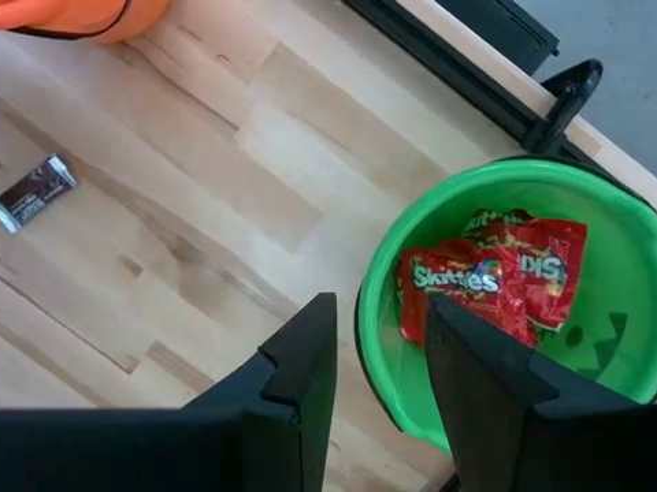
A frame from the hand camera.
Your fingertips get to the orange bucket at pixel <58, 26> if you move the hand eighteen centimetres to the left, eight centimetres up and nineteen centimetres forward.
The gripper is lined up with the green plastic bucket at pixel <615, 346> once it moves fifteen centimetres to the right and ten centimetres down.
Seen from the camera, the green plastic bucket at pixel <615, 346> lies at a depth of twenty-seven centimetres.
